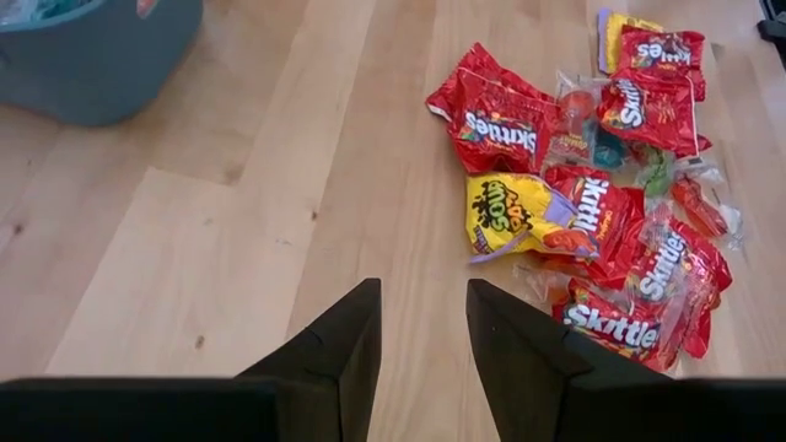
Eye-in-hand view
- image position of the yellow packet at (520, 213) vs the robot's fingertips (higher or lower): Higher.
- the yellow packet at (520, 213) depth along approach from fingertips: 0.118 m.
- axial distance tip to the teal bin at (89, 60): 0.084 m.
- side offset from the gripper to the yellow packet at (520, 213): Right: 0.059 m.
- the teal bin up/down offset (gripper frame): Up: 0.064 m.
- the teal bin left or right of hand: Left.
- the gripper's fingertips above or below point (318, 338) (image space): Above.
